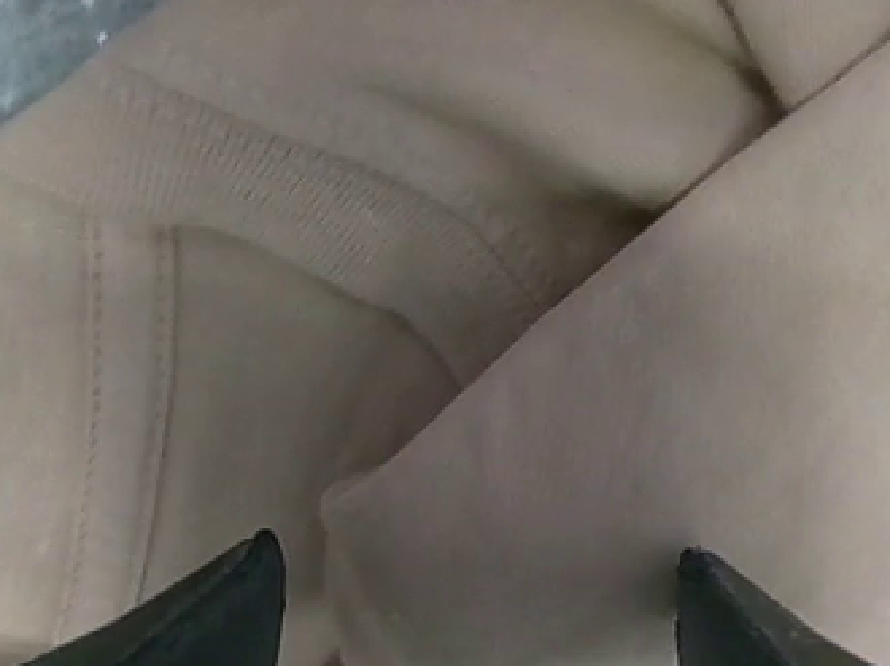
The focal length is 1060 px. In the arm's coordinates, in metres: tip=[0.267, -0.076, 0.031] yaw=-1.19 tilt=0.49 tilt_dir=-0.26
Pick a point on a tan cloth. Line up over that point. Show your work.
Tan cloth: at (605, 182)
Where the gripper would land: (477, 569)
Error right in the image ≈ 0.020 m
Error up in the image ≈ 0.052 m
Image right, in the arm's axes = (cos(yaw), sin(yaw)) = (cos(-1.19), sin(-1.19)) = (0.372, -0.928)
Image up, in the arm's axes = (-sin(yaw), cos(yaw)) = (0.928, 0.372)
Move = error right × image right + error up × image up = 0.020 × (0.372, -0.928) + 0.052 × (0.928, 0.372) = (0.056, 0.001) m
New position = tip + move = (0.267, -0.076) + (0.056, 0.001) = (0.323, -0.075) m
Length of the move = √(0.056² + 0.001²) = 0.056 m
Lined up already (within 0.02 m)? 0.056 ≥ 0.02, so no
